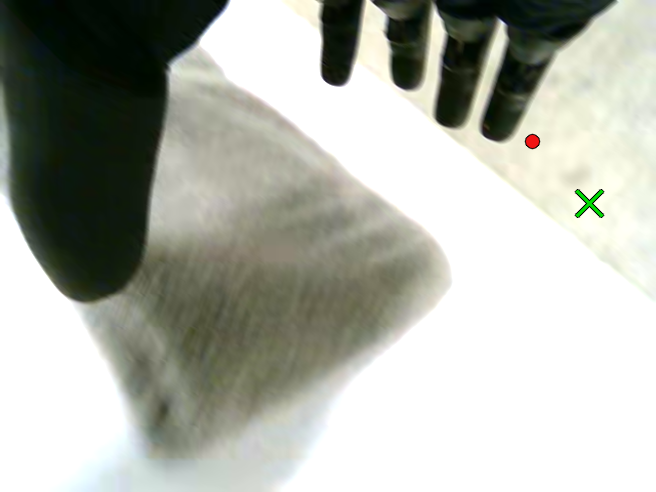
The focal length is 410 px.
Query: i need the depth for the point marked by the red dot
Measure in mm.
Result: 587
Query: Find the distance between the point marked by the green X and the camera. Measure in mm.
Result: 557
